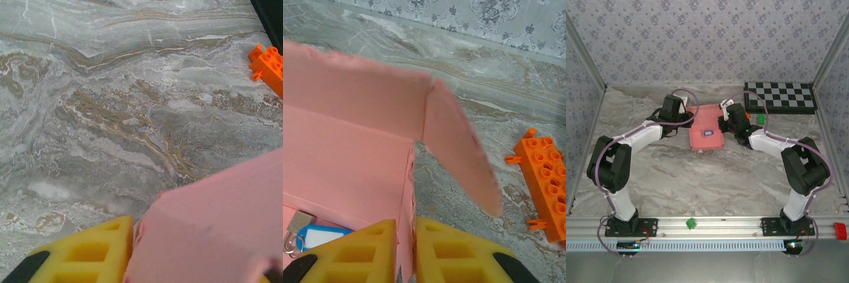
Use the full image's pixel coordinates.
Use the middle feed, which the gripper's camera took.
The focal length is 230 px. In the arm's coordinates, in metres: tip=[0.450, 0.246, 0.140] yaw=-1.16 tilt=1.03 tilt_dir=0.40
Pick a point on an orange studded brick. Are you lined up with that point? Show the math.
Orange studded brick: at (555, 189)
Spot straight below the gripper: (404, 263)
Gap right in the picture ≈ 0.135 m
Gap up in the picture ≈ 0.054 m
Picture right, in the arm's axes = (cos(yaw), sin(yaw)) = (cos(-1.16), sin(-1.16)) = (0.399, -0.917)
Picture up, in the arm's axes = (-sin(yaw), cos(yaw)) = (0.917, 0.399)
Move = gap right · picture right + gap up · picture up = 0.135 · (0.399, -0.917) + 0.054 · (0.917, 0.399) = (0.103, -0.102) m
Target = tip + move = (0.450, 0.246) + (0.103, -0.102) = (0.553, 0.144) m
Length of the move = √(0.103² + (-0.102)²) = 0.145 m
Lined up (within 0.02 m)? 0.145 ≥ 0.02, so no
